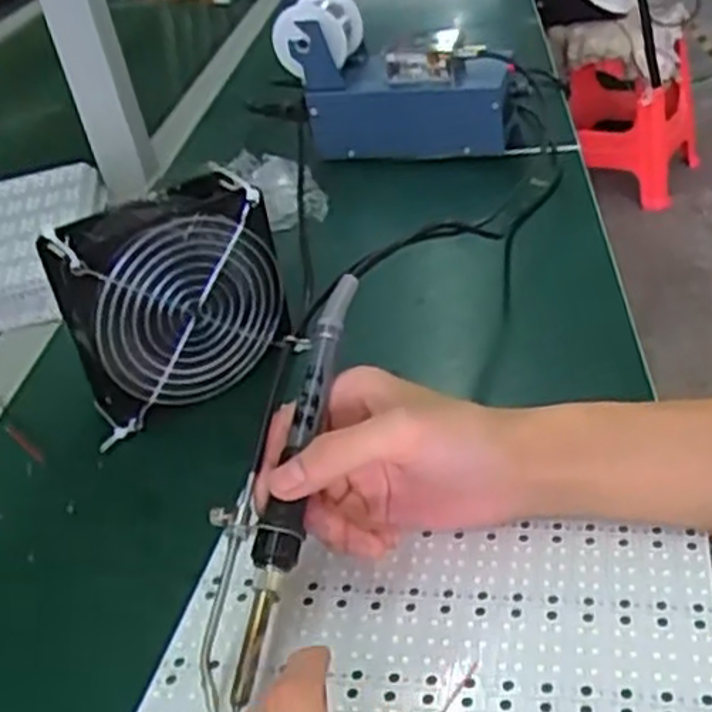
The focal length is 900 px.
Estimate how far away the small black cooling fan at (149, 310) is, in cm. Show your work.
Edges: (69, 334), (276, 255)
Real span ≈ 13.0 cm
Span in pixels = √((276 - 69)² + (334 - 255)²) = 222 px
Distance from the camera = focal length × real span / span in pixels = 900 × 13.0 / 222 = 52.7 cm
